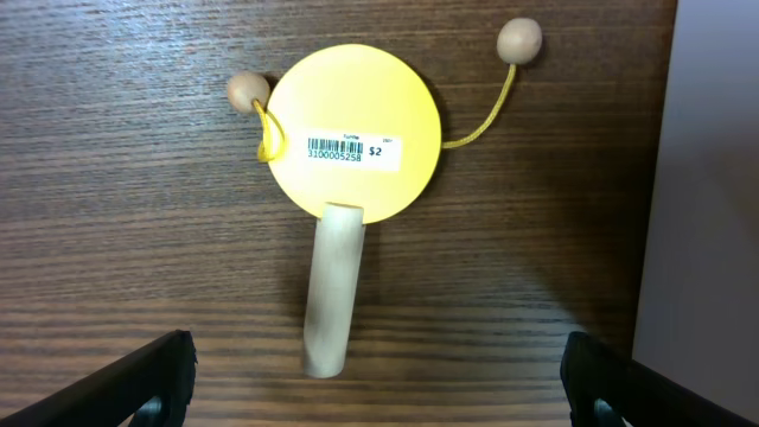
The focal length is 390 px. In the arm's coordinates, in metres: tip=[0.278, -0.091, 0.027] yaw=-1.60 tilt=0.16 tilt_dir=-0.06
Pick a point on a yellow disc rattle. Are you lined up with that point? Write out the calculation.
Yellow disc rattle: at (351, 144)
Where the gripper would land: (377, 277)
Gap right in the image ≈ -0.007 m
Gap up in the image ≈ 0.047 m
Image right, in the arm's axes = (cos(yaw), sin(yaw)) = (cos(-1.60), sin(-1.60)) = (-0.029, -1.000)
Image up, in the arm's axes = (-sin(yaw), cos(yaw)) = (1.000, -0.029)
Move = gap right × image right + gap up × image up = -0.007 × (-0.029, -1.000) + 0.047 × (1.000, -0.029) = (0.047, 0.006) m
New position = tip + move = (0.278, -0.091) + (0.047, 0.006) = (0.325, -0.085) m
Length of the move = √(0.047² + 0.006²) = 0.047 m
Lined up (within 0.02 m)? 0.047 ≥ 0.02, so no
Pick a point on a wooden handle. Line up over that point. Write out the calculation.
Wooden handle: at (338, 244)
Where the gripper would land: (377, 277)
Gap right in the image ≈ -0.012 m
Gap up in the image ≈ 0.019 m
Image right, in the arm's axes = (cos(yaw), sin(yaw)) = (cos(-1.60), sin(-1.60)) = (-0.029, -1.000)
Image up, in the arm's axes = (-sin(yaw), cos(yaw)) = (1.000, -0.029)
Move = gap right × image right + gap up × image up = -0.012 × (-0.029, -1.000) + 0.019 × (1.000, -0.029) = (0.019, 0.011) m
New position = tip + move = (0.278, -0.091) + (0.019, 0.011) = (0.297, -0.080) m
Length of the move = √(0.019² + 0.011²) = 0.022 m
Lined up already (within 0.02 m)? 0.022 ≥ 0.02, so no
